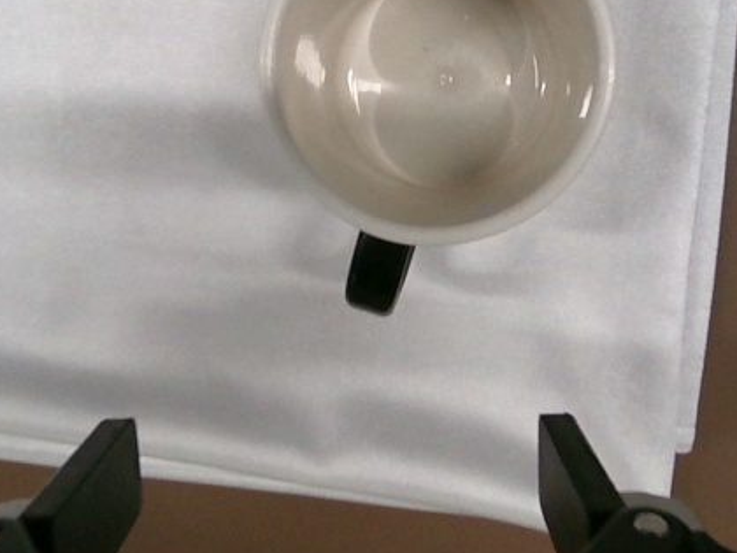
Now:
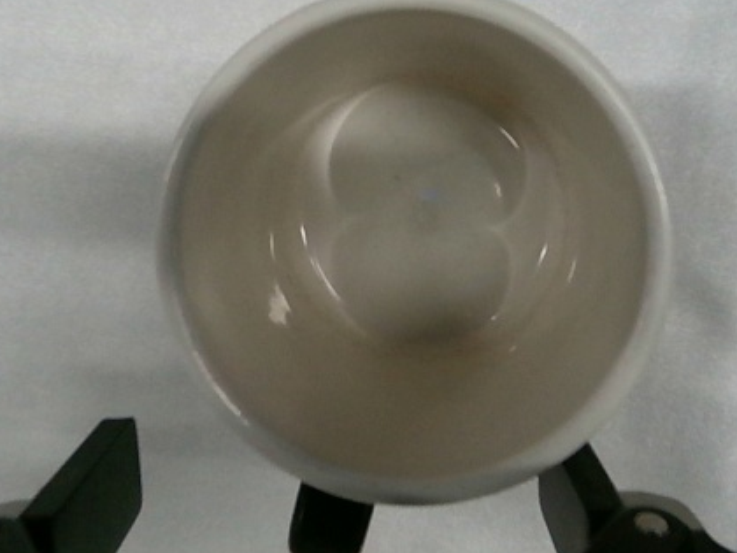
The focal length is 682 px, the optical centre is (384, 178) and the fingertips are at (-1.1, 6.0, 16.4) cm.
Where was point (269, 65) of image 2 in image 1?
out of view
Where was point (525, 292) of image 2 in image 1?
[524, 137]
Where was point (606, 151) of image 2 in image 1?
[581, 17]
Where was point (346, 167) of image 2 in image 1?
[384, 43]
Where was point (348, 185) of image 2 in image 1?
[385, 57]
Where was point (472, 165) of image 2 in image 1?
[484, 39]
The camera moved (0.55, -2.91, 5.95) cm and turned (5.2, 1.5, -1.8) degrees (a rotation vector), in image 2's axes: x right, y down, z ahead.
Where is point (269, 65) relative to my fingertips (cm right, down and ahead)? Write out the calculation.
Match in image 1: out of view, so can't triangulate
Depth: about 15.3 cm
Right of the camera = (x - centre x) * depth / focal length = (269 - 384) * 15.3 / 682 = -2.6 cm
Down from the camera = (y - centre y) * depth / focal length = (65 - 178) * 15.3 / 682 = -2.5 cm
From the fingertips = (right, down, depth) - fingertips = (-2.6, -2.5, 15.3) - (-1.1, 6.0, 16.4) = (-1.5, -8.5, -1.1) cm
Between the fingers? no
